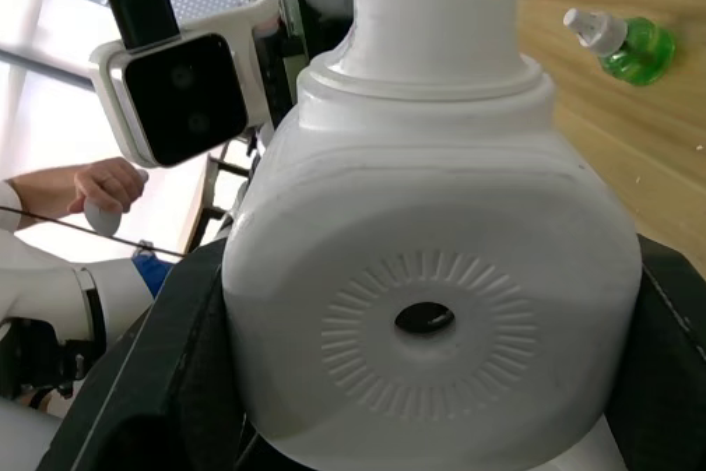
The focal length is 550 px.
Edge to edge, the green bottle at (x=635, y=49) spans 3.9 centimetres.
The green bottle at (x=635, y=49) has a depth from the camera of 39.2 centimetres.
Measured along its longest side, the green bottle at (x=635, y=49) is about 8.8 centimetres.
